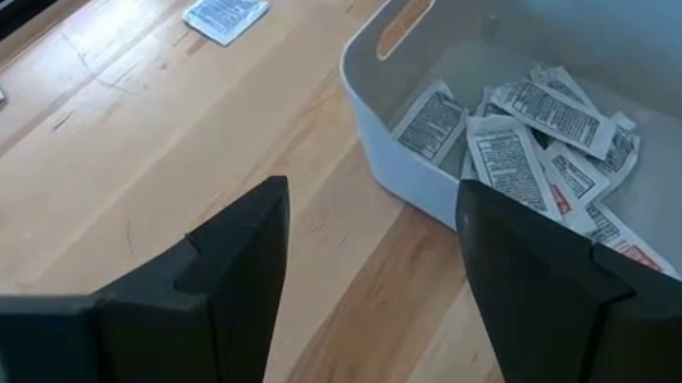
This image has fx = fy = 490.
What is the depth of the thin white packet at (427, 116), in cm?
28.0
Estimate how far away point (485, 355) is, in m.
0.211
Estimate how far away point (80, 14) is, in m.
0.372
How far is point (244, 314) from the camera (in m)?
0.069
